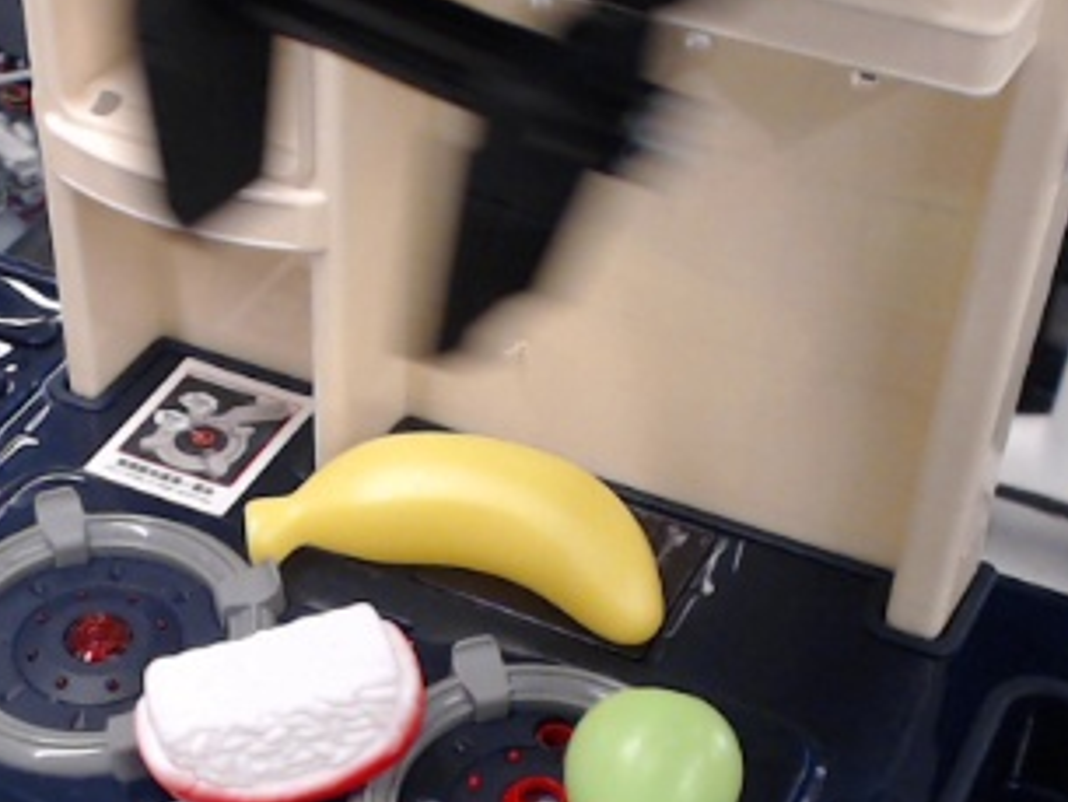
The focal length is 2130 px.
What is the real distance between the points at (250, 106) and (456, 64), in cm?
5.3
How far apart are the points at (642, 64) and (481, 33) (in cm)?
2.8
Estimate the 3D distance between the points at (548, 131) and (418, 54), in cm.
3.0
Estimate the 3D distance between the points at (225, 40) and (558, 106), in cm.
7.4
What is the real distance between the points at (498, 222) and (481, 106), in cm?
1.7
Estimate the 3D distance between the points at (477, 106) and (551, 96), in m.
0.012
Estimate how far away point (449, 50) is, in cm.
30.4
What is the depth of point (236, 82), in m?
0.340
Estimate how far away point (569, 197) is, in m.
0.302
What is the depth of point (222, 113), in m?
0.341
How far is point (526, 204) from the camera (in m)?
0.300
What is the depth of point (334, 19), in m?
0.314
